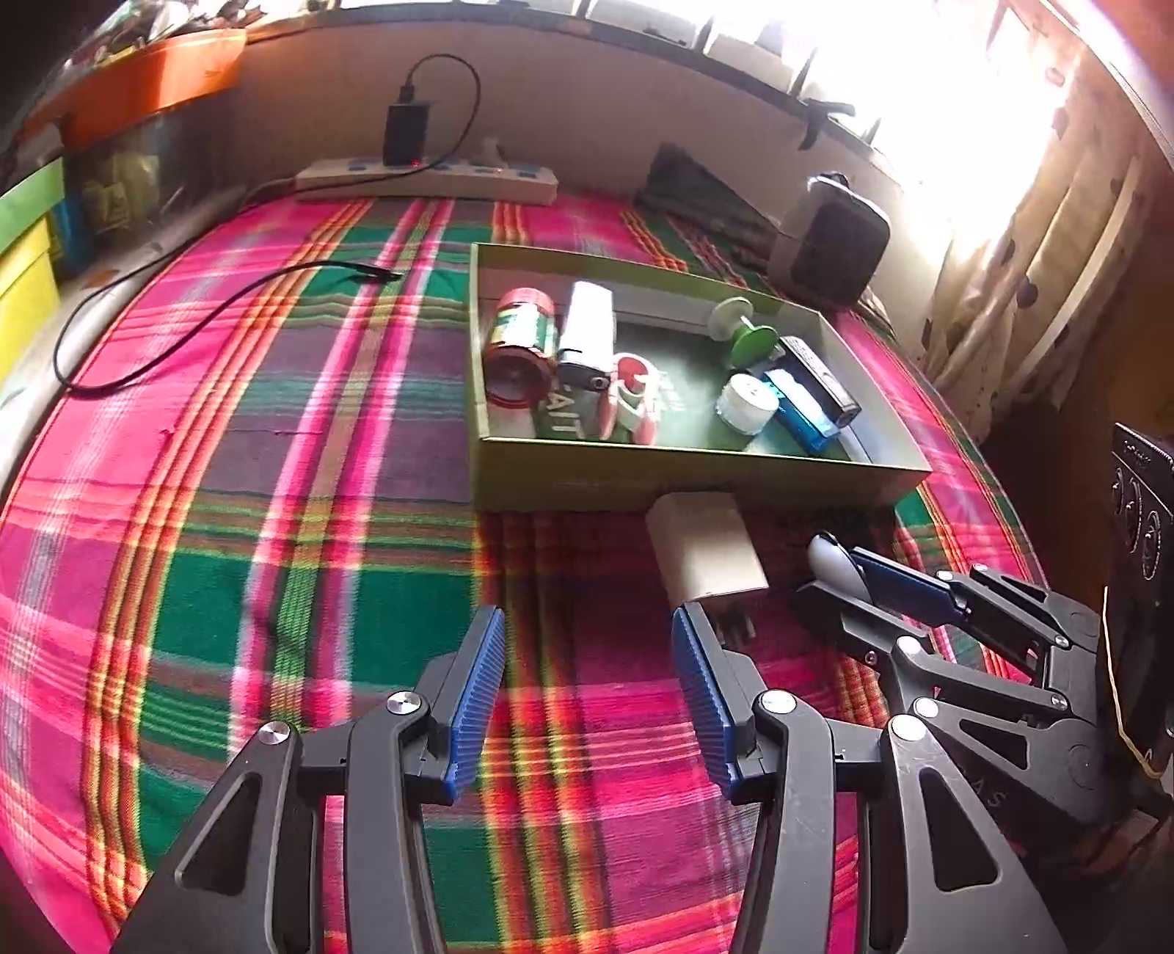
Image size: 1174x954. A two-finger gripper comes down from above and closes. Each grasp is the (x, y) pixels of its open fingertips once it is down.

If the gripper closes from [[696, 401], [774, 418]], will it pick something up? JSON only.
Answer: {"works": true}

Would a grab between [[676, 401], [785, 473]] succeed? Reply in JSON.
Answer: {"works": false, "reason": "slips"}

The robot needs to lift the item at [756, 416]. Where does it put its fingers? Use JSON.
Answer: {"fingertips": [[701, 388], [778, 442]]}

